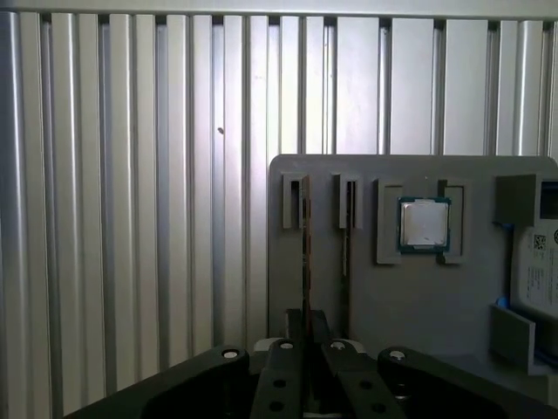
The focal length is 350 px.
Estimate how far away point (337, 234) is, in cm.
23.6
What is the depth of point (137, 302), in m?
0.246
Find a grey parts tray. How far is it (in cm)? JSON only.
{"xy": [421, 301], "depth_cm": 24.2}
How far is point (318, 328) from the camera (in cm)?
13.5
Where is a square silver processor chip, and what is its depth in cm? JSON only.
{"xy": [423, 222], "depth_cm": 22.7}
